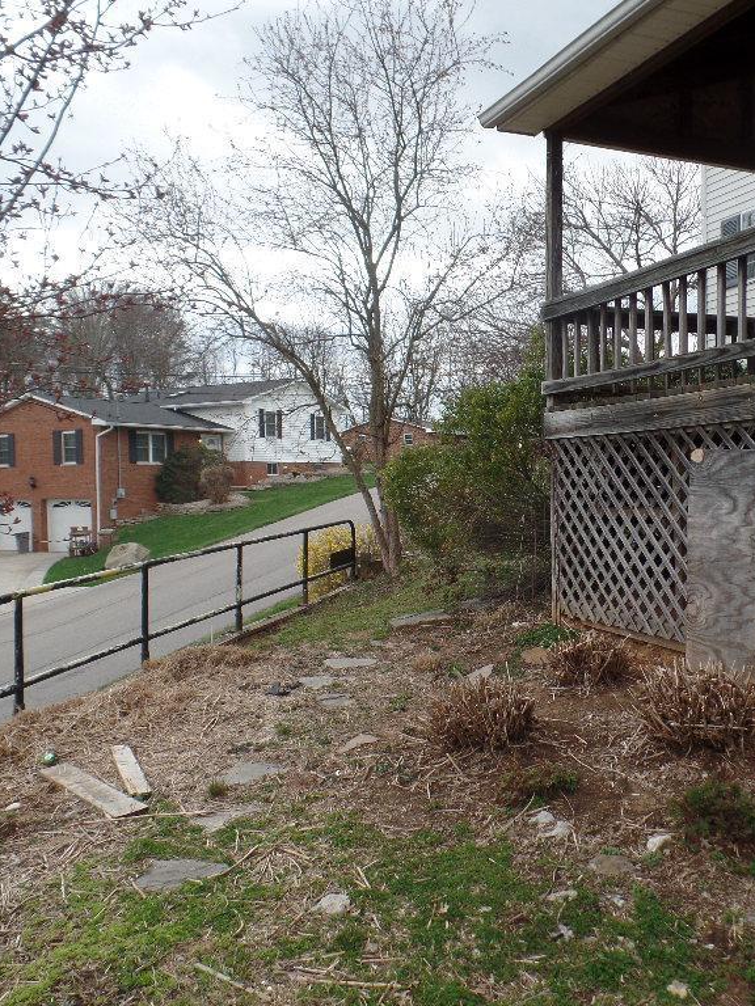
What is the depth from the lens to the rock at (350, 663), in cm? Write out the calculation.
Opposite edges: (324, 663), (377, 661)
True span across the view: about 38.4 cm
Span in the image = sqrt((377 - 324)^2 + (663 - 661)^2) = 53 px
Focal length: about 890 px
Distance from the camera = focal length * true span / span in the image = 890 * 38.4 / 53 = 644.8 cm
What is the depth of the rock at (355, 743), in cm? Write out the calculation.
Opposite edges: (338, 750), (376, 736)
True span across the view: about 20.9 cm
Span in the image = sqrt((376 - 338)^2 + (750 - 736)^2) = 40 px
Distance from the camera = focal length * true span / span in the image = 890 * 20.9 / 40 = 465.0 cm
